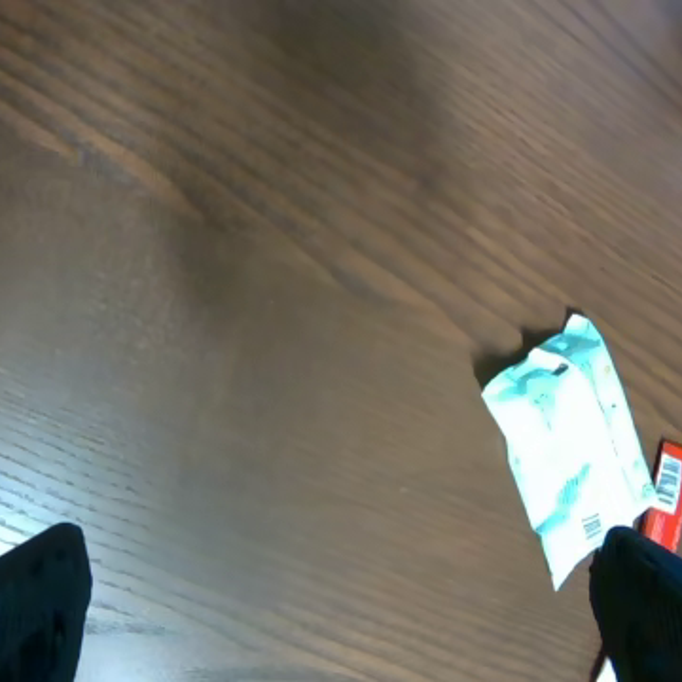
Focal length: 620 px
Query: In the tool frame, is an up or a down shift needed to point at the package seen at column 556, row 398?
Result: In the tool frame, pointing straight at the package seen at column 556, row 398 requires the gripper to move down.
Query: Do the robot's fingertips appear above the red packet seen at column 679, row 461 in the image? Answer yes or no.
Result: No.
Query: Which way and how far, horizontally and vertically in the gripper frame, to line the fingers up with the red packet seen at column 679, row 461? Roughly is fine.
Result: Move 21 centimeters to the right and 16 centimeters down.
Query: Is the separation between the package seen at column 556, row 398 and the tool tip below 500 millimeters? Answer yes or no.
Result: yes
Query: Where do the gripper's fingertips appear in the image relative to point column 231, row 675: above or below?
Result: The gripper's fingertips appear above point column 231, row 675 in the image.
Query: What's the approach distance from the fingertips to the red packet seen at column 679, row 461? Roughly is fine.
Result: I'd say 24 centimeters.
